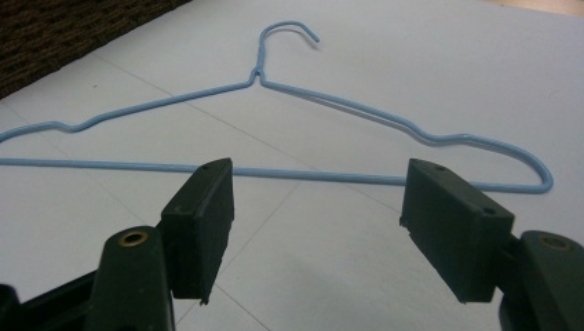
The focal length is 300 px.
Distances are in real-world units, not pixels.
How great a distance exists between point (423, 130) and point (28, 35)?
35.3 cm

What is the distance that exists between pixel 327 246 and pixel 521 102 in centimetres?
19.0

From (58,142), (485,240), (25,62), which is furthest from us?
(25,62)

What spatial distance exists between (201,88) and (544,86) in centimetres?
28.2

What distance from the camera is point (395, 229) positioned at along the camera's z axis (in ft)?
0.55

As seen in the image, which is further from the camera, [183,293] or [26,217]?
[26,217]

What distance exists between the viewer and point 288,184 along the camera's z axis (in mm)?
194

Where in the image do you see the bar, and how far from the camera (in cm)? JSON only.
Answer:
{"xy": [310, 177], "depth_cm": 19.6}

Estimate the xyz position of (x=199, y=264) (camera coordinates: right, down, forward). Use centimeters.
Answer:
(-2.1, 2.3, 6.9)

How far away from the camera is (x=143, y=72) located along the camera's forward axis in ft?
0.94

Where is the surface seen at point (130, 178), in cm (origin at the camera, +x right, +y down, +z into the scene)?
(-11.1, 0.9, 20.5)

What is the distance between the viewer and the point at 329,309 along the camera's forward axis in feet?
0.47

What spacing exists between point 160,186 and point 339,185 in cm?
11.8

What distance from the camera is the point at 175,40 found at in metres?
0.32

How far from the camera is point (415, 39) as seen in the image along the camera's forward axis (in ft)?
0.96

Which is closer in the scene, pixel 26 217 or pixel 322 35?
pixel 26 217

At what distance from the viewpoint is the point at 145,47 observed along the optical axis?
12.45 inches

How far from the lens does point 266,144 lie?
8.55 inches
